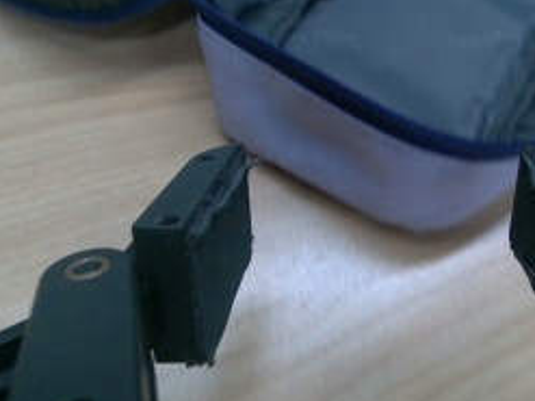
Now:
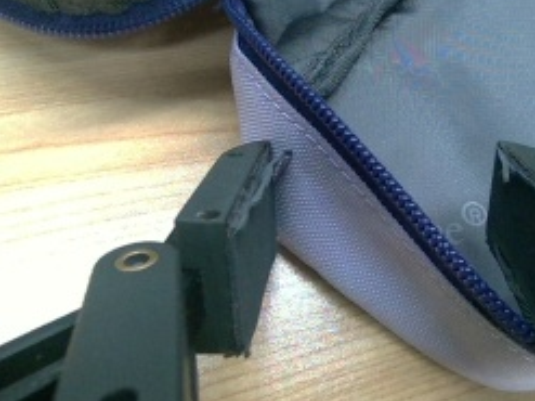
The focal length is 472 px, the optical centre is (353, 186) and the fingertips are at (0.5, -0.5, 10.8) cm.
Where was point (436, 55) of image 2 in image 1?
[354, 27]
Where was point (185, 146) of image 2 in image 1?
[169, 95]
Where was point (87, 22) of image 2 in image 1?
[99, 14]
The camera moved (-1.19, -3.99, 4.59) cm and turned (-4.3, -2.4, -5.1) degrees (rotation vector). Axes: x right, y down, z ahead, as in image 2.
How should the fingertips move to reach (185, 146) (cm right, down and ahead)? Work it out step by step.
In image 1: (169, 95)
Lens distortion: small
Corrected for the turn = (169, 95) rotated by (4.3, 2.4, 5.1) degrees = (199, 44)
Disparity in y = 44 − 146 = -102 px
Pixels from centre = 44 − 186 = -142 px
Depth = (focal length × move down − pixels from centre × move ahead) ÷ disparity = (472 × (-3.99) − (-142) × 4.59) ÷ (-102) = (-1883.28 − (-651.78)) ÷ (-102) = -1231.5 ÷ (-102) = 12.1 cm
Right of the camera = (x − centre x) × depth ÷ focal length = (185 − 353) × 12.1 ÷ 472 = -4.3 cm
Down from the camera = (y − centre y) × depth ÷ focal length = (146 − 186) × 12.1 ÷ 472 = -1.0 cm
Offset = (right, down, depth) − fingertips = (-4.3, -1.0, 12.1) − (0.5, -0.5, 10.8) = (-4.8, -0.5, 1.3) cm
If I closed now, would that point be between the fingertips? maybe
